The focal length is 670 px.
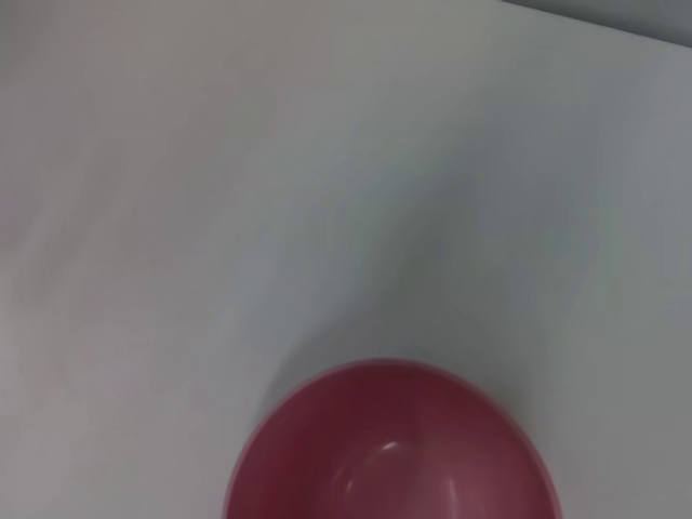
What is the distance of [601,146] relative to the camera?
14.63 inches

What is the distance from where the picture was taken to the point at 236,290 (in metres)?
0.396

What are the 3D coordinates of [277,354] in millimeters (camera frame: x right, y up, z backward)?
(-29, -57, -381)

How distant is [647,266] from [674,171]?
5.5 cm

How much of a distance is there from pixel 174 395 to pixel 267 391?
0.181 ft

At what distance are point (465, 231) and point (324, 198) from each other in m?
0.085

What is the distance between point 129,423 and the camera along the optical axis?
1.271 feet

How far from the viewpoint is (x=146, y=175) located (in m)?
0.427

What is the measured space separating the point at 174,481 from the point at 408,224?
19.4cm

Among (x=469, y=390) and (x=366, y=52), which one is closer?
(x=469, y=390)

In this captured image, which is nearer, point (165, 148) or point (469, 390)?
point (469, 390)

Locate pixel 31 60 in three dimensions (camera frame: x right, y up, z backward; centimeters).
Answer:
(-20.5, 13.4, -46.8)

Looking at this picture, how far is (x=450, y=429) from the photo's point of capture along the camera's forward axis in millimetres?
322

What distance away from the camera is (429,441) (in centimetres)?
32.9

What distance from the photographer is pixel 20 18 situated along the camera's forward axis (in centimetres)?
48.0

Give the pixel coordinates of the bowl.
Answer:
(388, 454)

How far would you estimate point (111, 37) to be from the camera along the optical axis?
1.510 feet
